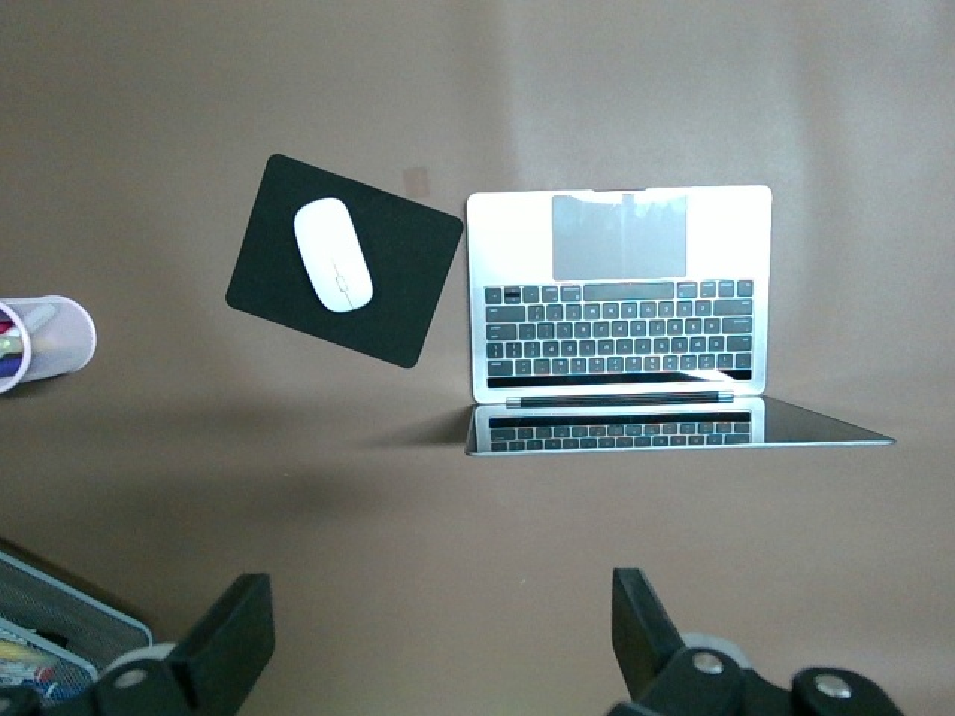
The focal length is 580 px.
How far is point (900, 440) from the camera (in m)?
0.61
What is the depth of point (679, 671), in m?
0.10
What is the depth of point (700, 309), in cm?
58.5
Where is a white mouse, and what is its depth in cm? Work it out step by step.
Pixel: (326, 237)
Edge pixels: (314, 201), (350, 310)
Span in the image = sqrt((350 - 314)**2 + (310 - 201)**2) = 115 px
Real span ~ 11.1 cm
Distance = focal length * real span / span in the image = 580 * 11.1 / 115 = 56.0 cm
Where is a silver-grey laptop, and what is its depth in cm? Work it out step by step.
Pixel: (621, 302)
Edge pixels: (471, 320), (768, 318)
Span in the image = sqrt((768 - 471)**2 + (320 - 318)**2) = 297 px
Real span ~ 30.2 cm
Distance = focal length * real span / span in the image = 580 * 30.2 / 297 = 59.0 cm
